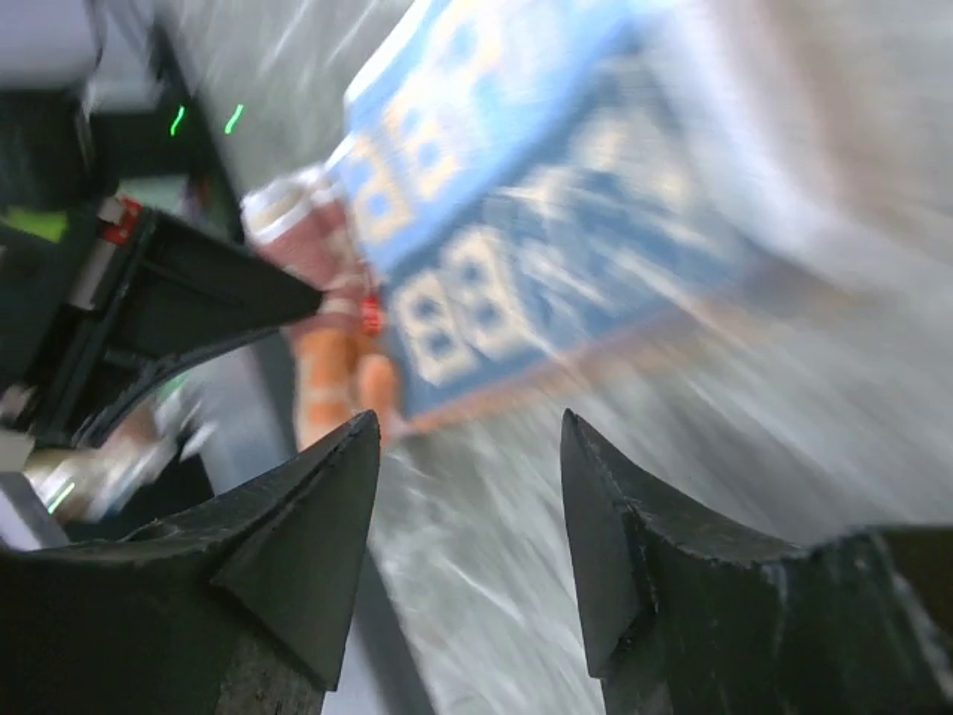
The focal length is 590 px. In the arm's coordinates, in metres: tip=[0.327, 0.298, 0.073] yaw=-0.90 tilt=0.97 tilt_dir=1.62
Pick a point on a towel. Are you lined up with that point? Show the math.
Towel: at (508, 239)
Spot straight below the gripper: (608, 372)
Gap right in the picture ≈ -0.047 m
Gap up in the picture ≈ 0.034 m
Picture right, in the arm's axes = (cos(yaw), sin(yaw)) = (cos(-0.90), sin(-0.90)) = (0.622, -0.783)
Picture up, in the arm's axes = (-sin(yaw), cos(yaw)) = (0.783, 0.622)
Move = gap right × picture right + gap up × picture up = -0.047 × (0.622, -0.783) + 0.034 × (0.783, 0.622) = (-0.003, 0.058) m
Target = tip + move = (0.327, 0.298) + (-0.003, 0.058) = (0.324, 0.356) m
Length of the move = √((-0.003)² + 0.058²) = 0.058 m
Lined up (within 0.02 m)? 0.058 ≥ 0.02, so no
